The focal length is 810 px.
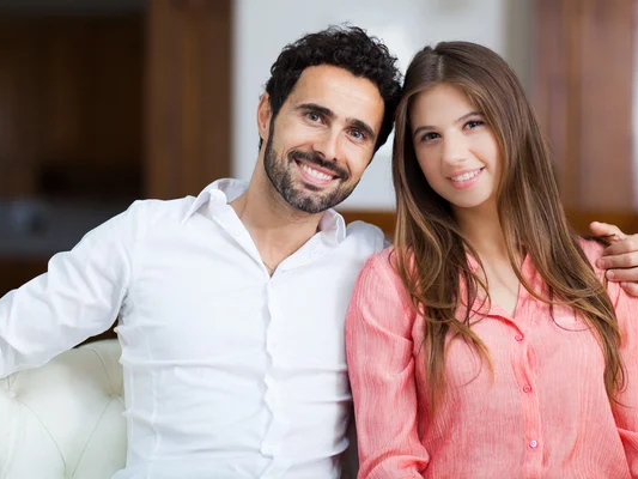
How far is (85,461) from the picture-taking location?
5.39 ft

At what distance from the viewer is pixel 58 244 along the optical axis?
679 cm

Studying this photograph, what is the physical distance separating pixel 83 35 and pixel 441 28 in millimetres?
3480

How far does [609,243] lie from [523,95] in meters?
0.35

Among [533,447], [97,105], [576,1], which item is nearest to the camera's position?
[533,447]

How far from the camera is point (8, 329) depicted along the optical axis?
1471mm

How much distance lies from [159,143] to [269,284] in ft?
9.39

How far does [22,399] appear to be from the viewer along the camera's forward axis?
162 cm

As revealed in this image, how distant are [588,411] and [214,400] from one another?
67 centimetres

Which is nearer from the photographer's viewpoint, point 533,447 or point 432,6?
point 533,447

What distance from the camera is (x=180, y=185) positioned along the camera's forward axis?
4.26 meters

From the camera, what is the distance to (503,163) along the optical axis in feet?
5.11

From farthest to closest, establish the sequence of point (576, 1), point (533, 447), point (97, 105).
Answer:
point (97, 105) → point (576, 1) → point (533, 447)

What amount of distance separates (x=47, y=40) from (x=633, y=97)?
15.0ft

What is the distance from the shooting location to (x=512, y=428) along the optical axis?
1.42 m

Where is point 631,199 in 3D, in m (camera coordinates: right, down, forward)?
(1.54, -0.20, 4.00)

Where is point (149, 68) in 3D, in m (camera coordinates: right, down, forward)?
(-0.89, -0.89, 4.26)

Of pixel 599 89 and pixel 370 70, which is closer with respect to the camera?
pixel 370 70

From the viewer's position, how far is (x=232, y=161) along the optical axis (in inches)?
167

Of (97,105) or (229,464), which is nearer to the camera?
(229,464)

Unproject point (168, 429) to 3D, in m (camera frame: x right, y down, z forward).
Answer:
(-0.28, 0.35, 1.52)

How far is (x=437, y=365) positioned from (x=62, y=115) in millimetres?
5693

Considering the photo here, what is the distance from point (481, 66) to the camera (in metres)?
1.54
